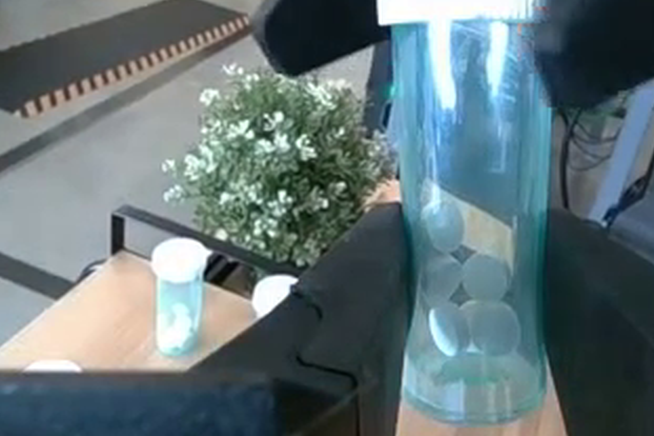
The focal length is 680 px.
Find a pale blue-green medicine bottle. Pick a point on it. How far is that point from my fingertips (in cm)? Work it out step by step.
Where the fingertips would meet: at (483, 241), depth ≈ 11.0 cm
Pale blue-green medicine bottle: at (461, 9), depth ≈ 9.5 cm
Forward = object depth - fingertip depth = 9.5 - 11.0 = -1.5 cm
Right of the fingertips ≈ -0.4 cm
Down from the fingertips ≈ -3.5 cm
Straight-line distance = sqrt(forward^2 + right^2 + down^2) = sqrt((-1.5)^2 + (-0.4)^2 + (-3.5)^2) = 3.8 cm
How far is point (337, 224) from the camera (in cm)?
54.2
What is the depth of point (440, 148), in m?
0.097
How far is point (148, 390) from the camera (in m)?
0.035
